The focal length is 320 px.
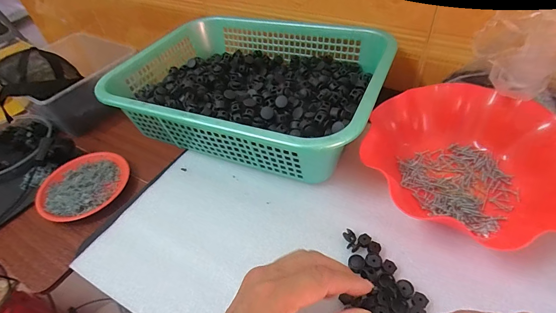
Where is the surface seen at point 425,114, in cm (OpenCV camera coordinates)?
(19.9, -5.6, 42.6)

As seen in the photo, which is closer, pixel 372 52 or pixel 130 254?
pixel 130 254

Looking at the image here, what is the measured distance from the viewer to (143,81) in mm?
530

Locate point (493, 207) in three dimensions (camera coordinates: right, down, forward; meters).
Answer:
(0.249, 0.058, 0.364)

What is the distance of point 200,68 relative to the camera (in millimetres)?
518

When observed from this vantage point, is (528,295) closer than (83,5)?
Yes

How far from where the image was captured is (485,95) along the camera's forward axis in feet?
1.32

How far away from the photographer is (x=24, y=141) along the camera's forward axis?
2.667 feet

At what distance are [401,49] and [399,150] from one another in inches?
7.35

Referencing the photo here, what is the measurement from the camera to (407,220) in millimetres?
363

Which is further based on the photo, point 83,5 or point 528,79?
point 83,5

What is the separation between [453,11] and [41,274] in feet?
2.73

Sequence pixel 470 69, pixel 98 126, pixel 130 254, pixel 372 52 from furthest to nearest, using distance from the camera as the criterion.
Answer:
1. pixel 98 126
2. pixel 372 52
3. pixel 470 69
4. pixel 130 254

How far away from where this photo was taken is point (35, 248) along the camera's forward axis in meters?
0.64

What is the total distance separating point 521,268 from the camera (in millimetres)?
319

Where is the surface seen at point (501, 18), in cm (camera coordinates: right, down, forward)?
(25.4, -15.6, 35.9)

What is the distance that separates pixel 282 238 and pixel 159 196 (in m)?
0.17

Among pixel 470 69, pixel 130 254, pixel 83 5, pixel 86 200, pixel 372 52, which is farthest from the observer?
pixel 83 5

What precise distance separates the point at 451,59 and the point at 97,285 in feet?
1.83

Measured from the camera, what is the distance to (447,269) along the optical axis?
32.8cm

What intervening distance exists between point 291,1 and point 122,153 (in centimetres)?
64.6

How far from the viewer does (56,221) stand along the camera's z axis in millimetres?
657

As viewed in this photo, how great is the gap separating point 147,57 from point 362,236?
446 mm
